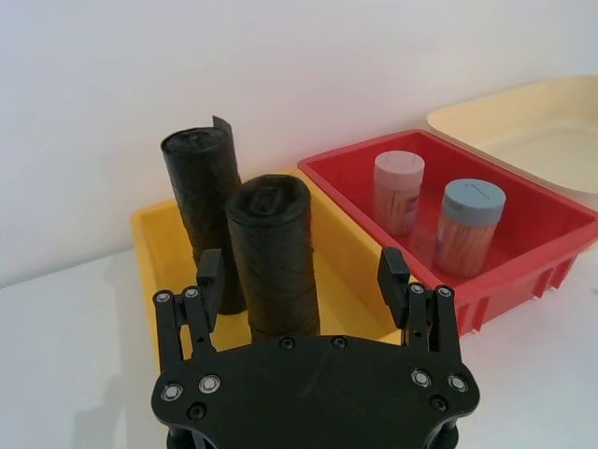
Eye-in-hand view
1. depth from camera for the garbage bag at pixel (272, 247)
17.2cm
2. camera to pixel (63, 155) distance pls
33.1cm
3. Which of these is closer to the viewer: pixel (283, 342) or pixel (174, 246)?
pixel (283, 342)
